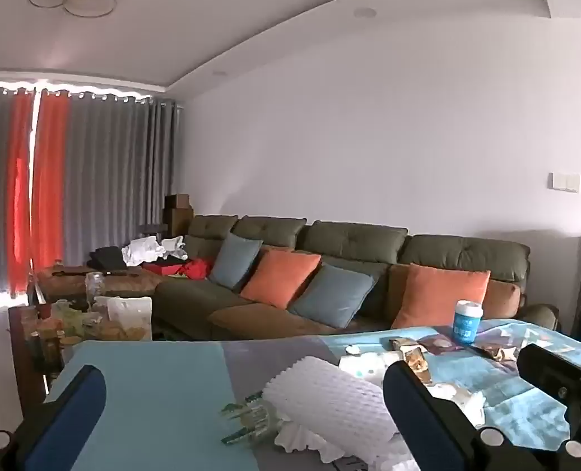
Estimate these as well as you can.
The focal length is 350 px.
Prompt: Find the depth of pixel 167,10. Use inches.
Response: 79.5 in.

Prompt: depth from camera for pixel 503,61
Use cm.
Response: Roughly 159.6 cm from the viewpoint.

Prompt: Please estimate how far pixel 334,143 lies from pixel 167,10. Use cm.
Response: Around 160.0 cm, point to point.

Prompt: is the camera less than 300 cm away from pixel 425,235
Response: yes

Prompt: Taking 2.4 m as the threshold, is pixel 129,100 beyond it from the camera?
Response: yes

